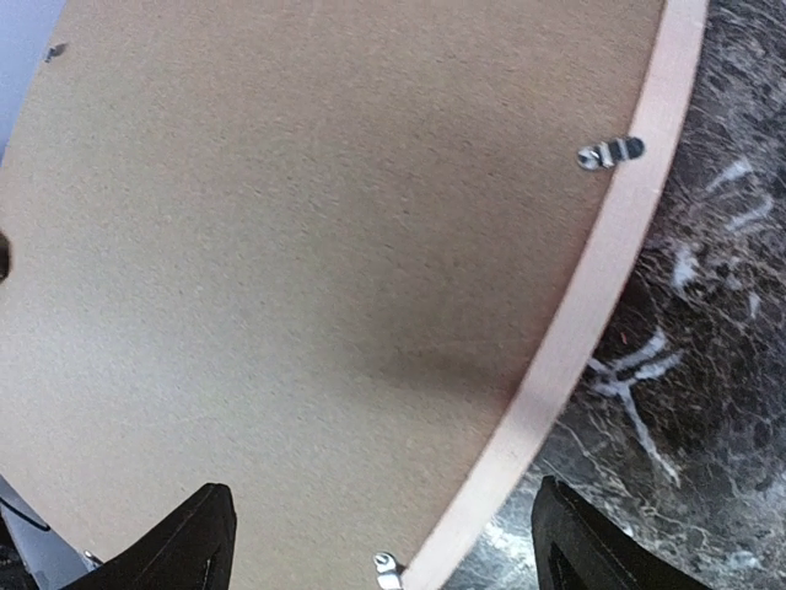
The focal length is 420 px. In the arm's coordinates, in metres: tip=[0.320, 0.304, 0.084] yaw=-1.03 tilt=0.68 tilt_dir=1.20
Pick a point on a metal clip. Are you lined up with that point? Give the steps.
Metal clip: pixel (388, 570)
Spot straight below the gripper: (445, 457)
Error right in the image ≈ -0.023 m
Error up in the image ≈ -0.055 m
Image right, in the arm's axes = (cos(yaw), sin(yaw)) = (cos(-1.03), sin(-1.03)) = (0.515, -0.857)
Image up, in the arm's axes = (-sin(yaw), cos(yaw)) = (0.857, 0.515)
Move = error right · image right + error up · image up = -0.023 · (0.515, -0.857) + (-0.055) · (0.857, 0.515) = (-0.059, -0.009) m
Goal = tip + move = (0.320, 0.304) + (-0.059, -0.009) = (0.261, 0.295) m
Length of the move = √((-0.059)² + (-0.009)²) = 0.060 m
Lined up (within 0.02 m)? 0.060 ≥ 0.02, so no
